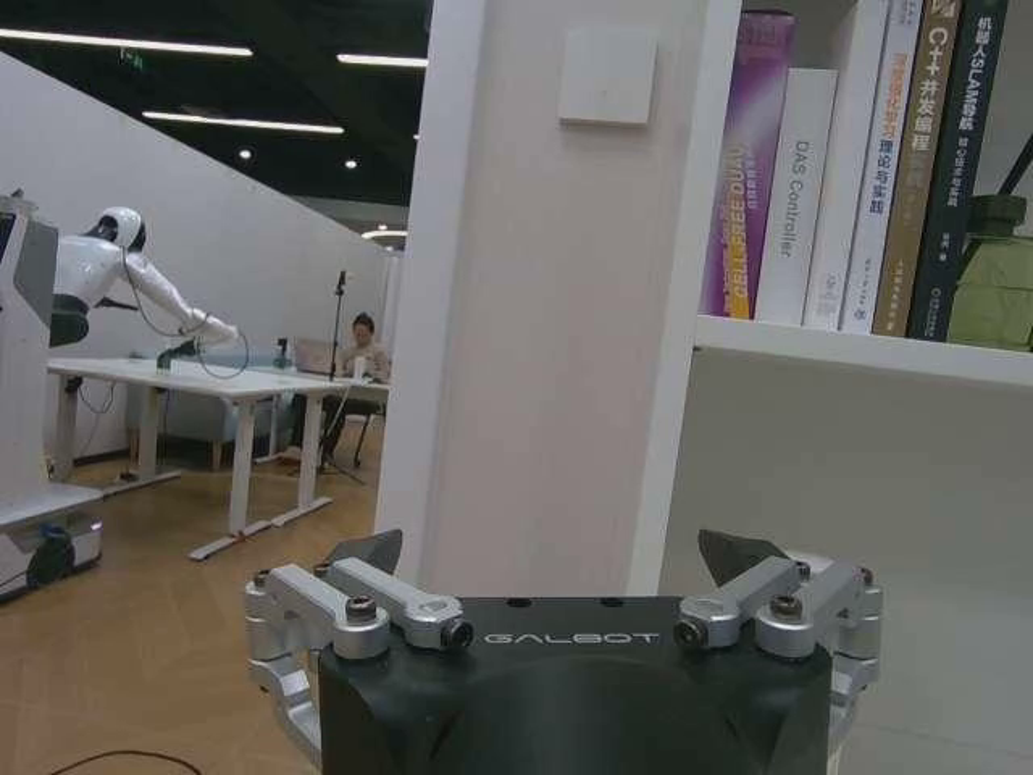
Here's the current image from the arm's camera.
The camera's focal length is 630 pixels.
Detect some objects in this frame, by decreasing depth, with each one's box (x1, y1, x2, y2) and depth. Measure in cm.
laptop: [294, 337, 344, 376]; 435.1 cm
white square wall switch: [558, 26, 659, 126]; 60.3 cm
green container: [947, 195, 1033, 352]; 44.8 cm
purple book: [701, 13, 794, 320]; 40.8 cm
white book: [755, 68, 838, 325]; 40.5 cm
white book: [841, 0, 923, 334]; 39.3 cm
white book: [804, 0, 889, 329]; 39.3 cm
brown book: [873, 0, 962, 336]; 38.7 cm
black book: [907, 0, 1009, 341]; 38.3 cm

